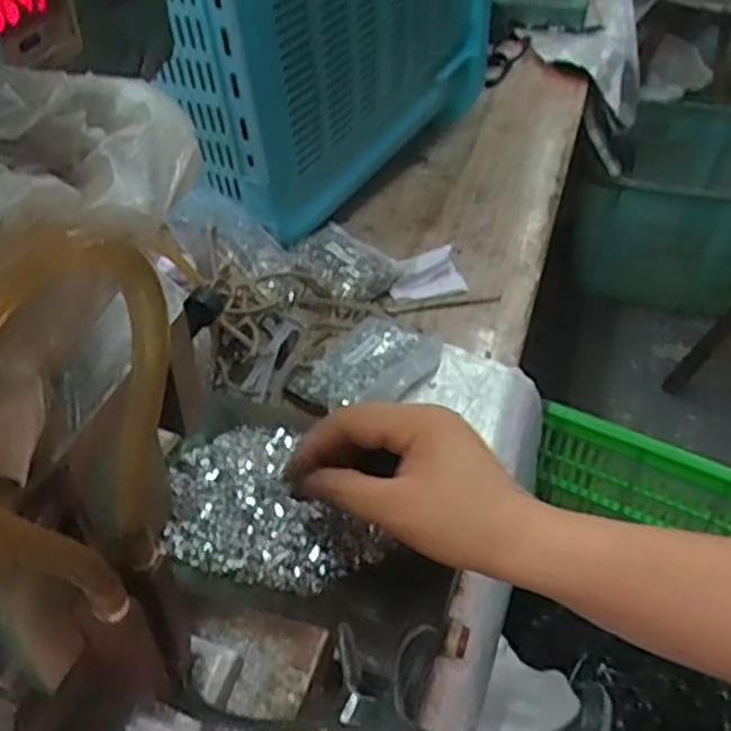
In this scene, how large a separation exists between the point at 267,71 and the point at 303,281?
23.9 cm

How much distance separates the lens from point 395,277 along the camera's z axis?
917mm

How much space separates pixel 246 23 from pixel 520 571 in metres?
0.540

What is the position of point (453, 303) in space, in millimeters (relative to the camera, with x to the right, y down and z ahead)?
(107, -76, 910)

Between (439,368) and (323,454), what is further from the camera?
(439,368)

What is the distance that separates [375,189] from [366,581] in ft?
3.113

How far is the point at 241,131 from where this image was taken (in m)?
0.796

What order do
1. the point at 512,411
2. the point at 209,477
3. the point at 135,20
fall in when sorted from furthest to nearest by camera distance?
the point at 512,411
the point at 209,477
the point at 135,20

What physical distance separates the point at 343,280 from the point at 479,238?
423 mm

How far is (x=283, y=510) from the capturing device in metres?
0.474

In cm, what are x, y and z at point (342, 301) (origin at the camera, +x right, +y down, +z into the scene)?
(-2.6, -7.2, 84.6)

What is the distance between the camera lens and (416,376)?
2.362ft

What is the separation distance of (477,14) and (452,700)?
157.2 centimetres

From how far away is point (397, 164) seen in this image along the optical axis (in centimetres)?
139.4

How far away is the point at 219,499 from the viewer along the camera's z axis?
473mm

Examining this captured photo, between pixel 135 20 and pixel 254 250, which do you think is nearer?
pixel 135 20

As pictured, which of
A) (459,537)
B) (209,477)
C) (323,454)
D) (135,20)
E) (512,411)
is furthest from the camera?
(512,411)

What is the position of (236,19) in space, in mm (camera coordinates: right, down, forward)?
(-115, -309, 669)

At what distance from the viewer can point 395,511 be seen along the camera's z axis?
0.371m

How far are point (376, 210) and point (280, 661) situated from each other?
1.024 meters

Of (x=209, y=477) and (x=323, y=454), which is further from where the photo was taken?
(x=209, y=477)

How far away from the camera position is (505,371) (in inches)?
30.42

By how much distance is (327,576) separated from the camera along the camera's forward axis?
442mm
